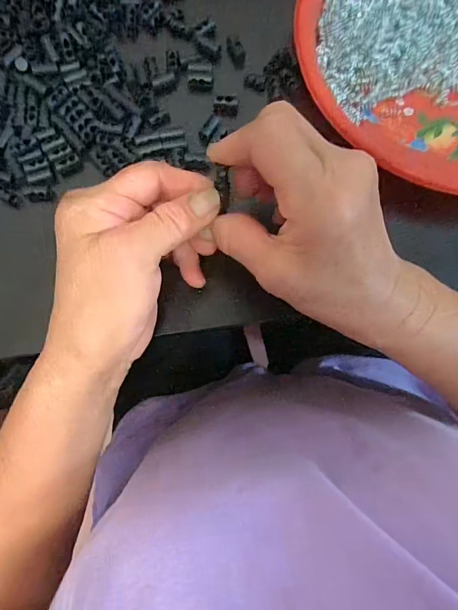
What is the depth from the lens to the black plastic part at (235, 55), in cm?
29.8
